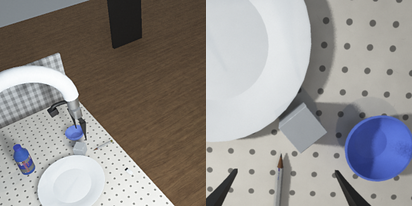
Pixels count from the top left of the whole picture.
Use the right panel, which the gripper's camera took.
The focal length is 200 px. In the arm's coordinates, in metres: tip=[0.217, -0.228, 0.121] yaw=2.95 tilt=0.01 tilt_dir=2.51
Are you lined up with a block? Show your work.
Block: at (302, 127)
Spot straight below the gripper: (285, 131)
Offset right in the image ~ 0.020 m
Offset up in the image ~ 0.018 m
Image right, in the arm's axes = (cos(yaw), sin(yaw)) = (cos(2.95), sin(2.95)) = (-0.982, 0.190)
Image up, in the arm's axes = (-sin(yaw), cos(yaw)) = (-0.190, -0.982)
Move = offset right * image right + offset up * image up = 0.020 * (-0.982, 0.190) + 0.018 * (-0.190, -0.982) = (-0.023, -0.014) m
Target = tip + move = (0.217, -0.228) + (-0.023, -0.014) = (0.194, -0.242) m
Distance to move = sqrt((-0.023)**2 + (-0.014)**2) = 0.027 m
Lined up (within 0.02 m)? 0.027 >= 0.02, so no
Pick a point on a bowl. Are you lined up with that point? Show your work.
Bowl: at (379, 148)
Spot straight below the gripper: (285, 131)
Offset right in the image ~ 0.140 m
Offset up in the image ~ -0.024 m
Image right, in the arm's axes = (cos(yaw), sin(yaw)) = (cos(2.95), sin(2.95)) = (-0.982, 0.190)
Image up, in the arm's axes = (-sin(yaw), cos(yaw)) = (-0.190, -0.982)
Move = offset right * image right + offset up * image up = 0.140 * (-0.982, 0.190) + (-0.024) * (-0.190, -0.982) = (-0.133, 0.050) m
Target = tip + move = (0.217, -0.228) + (-0.133, 0.050) = (0.084, -0.178) m
Distance to move = sqrt((-0.133)**2 + 0.050**2) = 0.142 m
Lined up (within 0.02 m)? 0.142 >= 0.02, so no
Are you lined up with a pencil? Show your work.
Pencil: at (278, 187)
Spot straight below the gripper: (285, 131)
Offset right in the image ~ -0.010 m
Offset up in the image ~ -0.083 m
Image right, in the arm's axes = (cos(yaw), sin(yaw)) = (cos(2.95), sin(2.95)) = (-0.982, 0.190)
Image up, in the arm's axes = (-sin(yaw), cos(yaw)) = (-0.190, -0.982)
Move = offset right * image right + offset up * image up = -0.010 * (-0.982, 0.190) + (-0.083) * (-0.190, -0.982) = (0.026, 0.080) m
Target = tip + move = (0.217, -0.228) + (0.026, 0.080) = (0.243, -0.148) m
Distance to move = sqrt(0.026**2 + 0.080**2) = 0.084 m
Lined up (within 0.02 m)? 0.084 >= 0.02, so no
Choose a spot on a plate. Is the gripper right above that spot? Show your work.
Plate: at (212, 55)
Spot straight below the gripper: (285, 131)
Offset right in the image ~ -0.100 m
Offset up in the image ~ 0.107 m
Image right, in the arm's axes = (cos(yaw), sin(yaw)) = (cos(2.95), sin(2.95)) = (-0.982, 0.190)
Image up, in the arm's axes = (-sin(yaw), cos(yaw)) = (-0.190, -0.982)
Move = offset right * image right + offset up * image up = -0.100 * (-0.982, 0.190) + 0.107 * (-0.190, -0.982) = (0.078, -0.124) m
Target = tip + move = (0.217, -0.228) + (0.078, -0.124) = (0.295, -0.352) m
Distance to move = sqrt(0.078**2 + (-0.124)**2) = 0.146 m
Lined up (within 0.02 m)? 0.146 >= 0.02, so no
